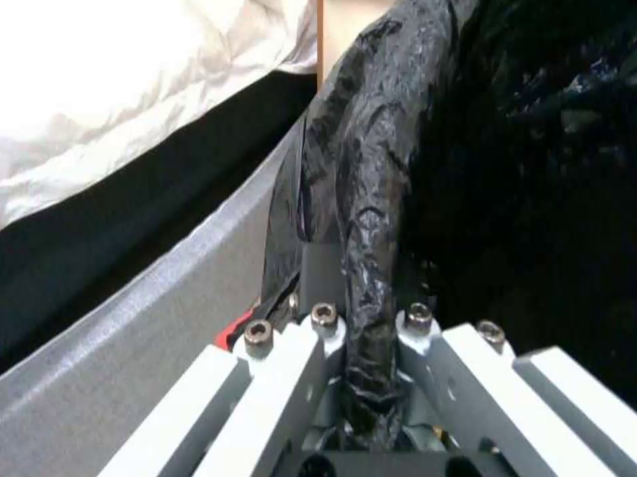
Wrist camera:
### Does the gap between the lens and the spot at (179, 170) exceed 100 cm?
No.

